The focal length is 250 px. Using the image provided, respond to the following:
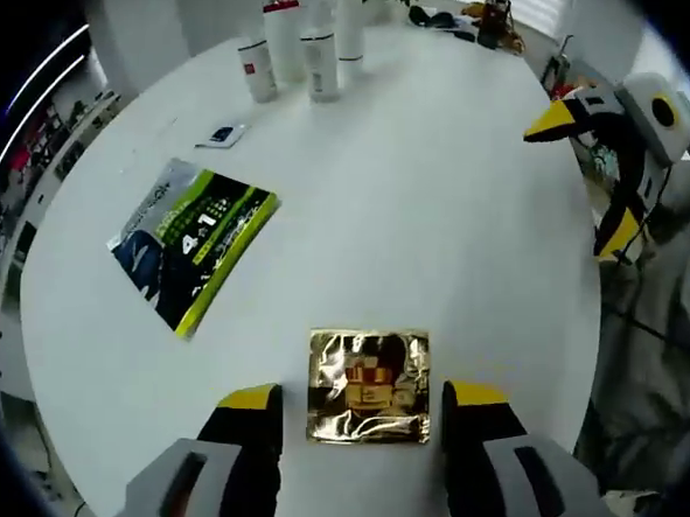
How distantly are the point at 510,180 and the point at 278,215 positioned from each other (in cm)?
20.0

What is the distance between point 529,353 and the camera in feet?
0.390

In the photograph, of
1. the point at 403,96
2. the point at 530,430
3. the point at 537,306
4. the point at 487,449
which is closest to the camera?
the point at 487,449

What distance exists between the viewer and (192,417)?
0.109 m

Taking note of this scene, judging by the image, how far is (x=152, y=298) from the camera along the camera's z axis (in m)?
0.139

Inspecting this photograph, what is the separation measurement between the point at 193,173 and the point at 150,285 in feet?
0.381

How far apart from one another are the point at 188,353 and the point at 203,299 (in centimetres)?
3.7

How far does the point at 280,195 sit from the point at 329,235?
2.05 inches

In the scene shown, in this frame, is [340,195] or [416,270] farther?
[340,195]

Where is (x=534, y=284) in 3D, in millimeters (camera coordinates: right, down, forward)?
(135, 16, 138)

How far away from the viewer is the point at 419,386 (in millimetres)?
116

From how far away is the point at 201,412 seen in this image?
11.1 centimetres

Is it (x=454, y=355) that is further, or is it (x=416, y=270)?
(x=416, y=270)

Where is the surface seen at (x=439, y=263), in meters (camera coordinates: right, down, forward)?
(0.059, 0.003, 0.147)

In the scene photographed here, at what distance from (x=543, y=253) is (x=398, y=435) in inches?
6.59

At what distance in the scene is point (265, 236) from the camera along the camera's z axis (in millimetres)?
161

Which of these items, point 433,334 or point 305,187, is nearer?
point 433,334

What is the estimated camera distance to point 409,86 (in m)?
0.257

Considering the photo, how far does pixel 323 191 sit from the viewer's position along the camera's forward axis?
173 mm

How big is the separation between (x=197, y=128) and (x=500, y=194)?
0.345m

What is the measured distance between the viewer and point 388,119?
0.703 feet

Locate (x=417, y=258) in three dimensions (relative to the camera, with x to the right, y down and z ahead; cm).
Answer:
(4.5, 0.0, 14.9)

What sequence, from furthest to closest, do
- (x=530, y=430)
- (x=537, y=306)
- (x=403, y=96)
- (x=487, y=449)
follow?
1. (x=403, y=96)
2. (x=537, y=306)
3. (x=530, y=430)
4. (x=487, y=449)
